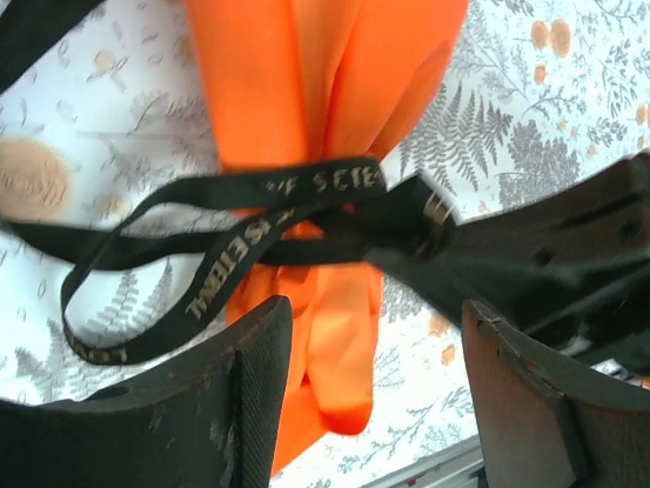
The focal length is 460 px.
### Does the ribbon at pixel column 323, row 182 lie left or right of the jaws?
left

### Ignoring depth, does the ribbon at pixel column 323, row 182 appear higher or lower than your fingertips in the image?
higher

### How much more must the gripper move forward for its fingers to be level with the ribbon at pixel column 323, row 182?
11 cm

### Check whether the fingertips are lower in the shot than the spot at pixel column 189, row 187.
yes

